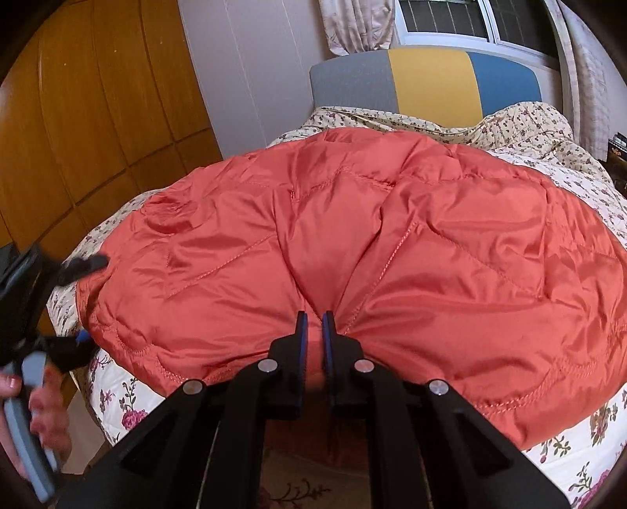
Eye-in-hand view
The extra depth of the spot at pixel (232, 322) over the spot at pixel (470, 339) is 3.4 centimeters.
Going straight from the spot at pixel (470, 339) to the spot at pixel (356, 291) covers 6.3 centimeters.
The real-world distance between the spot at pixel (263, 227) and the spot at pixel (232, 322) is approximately 7.4 centimeters.
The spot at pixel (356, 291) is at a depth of 12.3 centimeters.
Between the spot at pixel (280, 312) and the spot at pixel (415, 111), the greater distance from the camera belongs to the spot at pixel (415, 111).
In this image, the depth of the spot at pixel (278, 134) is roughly 144.5 centimeters.
